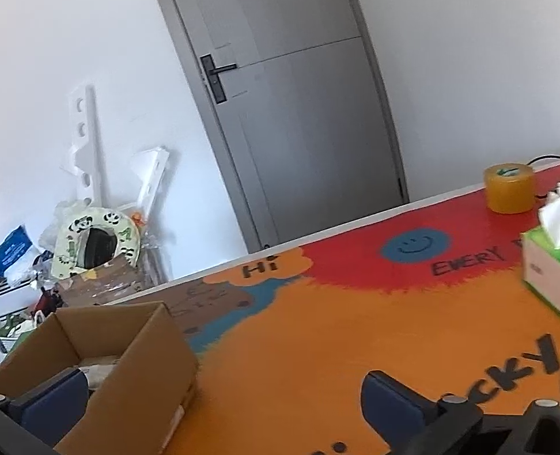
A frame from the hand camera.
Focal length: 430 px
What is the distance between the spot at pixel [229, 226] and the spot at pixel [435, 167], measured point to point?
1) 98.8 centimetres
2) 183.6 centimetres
1

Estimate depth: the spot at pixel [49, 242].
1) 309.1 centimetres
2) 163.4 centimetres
2

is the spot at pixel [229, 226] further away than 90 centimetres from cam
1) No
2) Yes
2

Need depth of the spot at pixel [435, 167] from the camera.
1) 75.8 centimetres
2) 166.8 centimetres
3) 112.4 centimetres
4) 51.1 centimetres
2

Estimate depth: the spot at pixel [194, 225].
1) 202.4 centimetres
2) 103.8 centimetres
1

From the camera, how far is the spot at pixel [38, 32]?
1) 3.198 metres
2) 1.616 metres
2

